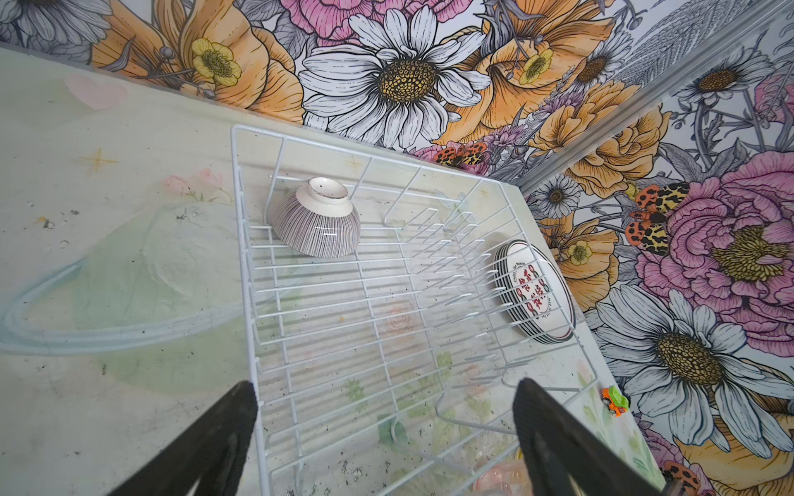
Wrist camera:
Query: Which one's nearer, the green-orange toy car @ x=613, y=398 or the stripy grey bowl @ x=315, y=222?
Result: stripy grey bowl
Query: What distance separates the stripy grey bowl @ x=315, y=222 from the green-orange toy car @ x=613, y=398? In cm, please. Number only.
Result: 67.4
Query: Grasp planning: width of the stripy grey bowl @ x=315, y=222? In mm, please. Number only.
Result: 94
